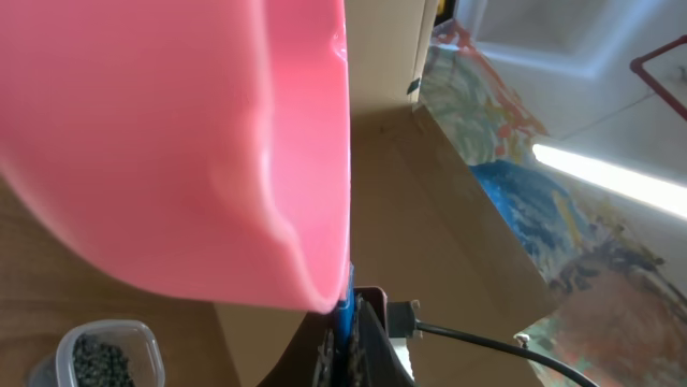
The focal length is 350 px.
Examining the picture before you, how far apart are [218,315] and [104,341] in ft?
1.554

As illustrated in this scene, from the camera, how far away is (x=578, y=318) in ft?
7.357

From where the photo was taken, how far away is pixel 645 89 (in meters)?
2.116

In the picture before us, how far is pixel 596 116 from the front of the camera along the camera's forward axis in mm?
2362

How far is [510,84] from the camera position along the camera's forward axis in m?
2.907

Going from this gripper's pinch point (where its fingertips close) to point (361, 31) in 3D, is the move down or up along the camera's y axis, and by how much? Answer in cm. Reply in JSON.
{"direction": "up", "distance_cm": 38.6}

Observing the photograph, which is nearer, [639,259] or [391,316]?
[391,316]

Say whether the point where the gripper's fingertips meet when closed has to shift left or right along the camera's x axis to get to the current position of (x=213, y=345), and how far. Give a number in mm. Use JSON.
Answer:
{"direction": "left", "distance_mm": 313}

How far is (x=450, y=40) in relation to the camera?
3.077 m

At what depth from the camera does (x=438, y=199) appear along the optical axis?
99.0 centimetres

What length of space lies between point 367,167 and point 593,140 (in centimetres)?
216.1

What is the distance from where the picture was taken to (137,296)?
2.146ft

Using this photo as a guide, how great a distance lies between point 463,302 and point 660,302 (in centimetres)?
219.1

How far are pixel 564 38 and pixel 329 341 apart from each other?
10.350ft

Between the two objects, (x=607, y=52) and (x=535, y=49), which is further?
(x=535, y=49)

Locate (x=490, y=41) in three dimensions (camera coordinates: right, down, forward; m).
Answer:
(1.278, -1.342, 3.029)

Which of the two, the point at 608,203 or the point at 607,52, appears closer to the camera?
the point at 607,52

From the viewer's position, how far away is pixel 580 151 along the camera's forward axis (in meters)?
2.469

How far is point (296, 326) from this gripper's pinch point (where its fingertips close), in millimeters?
877

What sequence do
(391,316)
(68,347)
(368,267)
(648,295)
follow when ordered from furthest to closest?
(648,295)
(368,267)
(68,347)
(391,316)

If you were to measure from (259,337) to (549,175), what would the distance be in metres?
2.471

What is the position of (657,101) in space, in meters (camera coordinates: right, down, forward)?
(1.888, -0.560, 2.075)

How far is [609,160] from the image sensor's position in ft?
7.622

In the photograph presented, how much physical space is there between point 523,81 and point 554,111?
1.225ft

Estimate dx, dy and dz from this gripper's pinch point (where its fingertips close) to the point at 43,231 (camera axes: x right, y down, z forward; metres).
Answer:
(-0.451, 0.022, 0.422)

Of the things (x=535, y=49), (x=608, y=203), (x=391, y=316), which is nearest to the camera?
(x=391, y=316)

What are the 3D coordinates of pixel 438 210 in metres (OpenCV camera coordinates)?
(0.265, 0.043, 0.979)
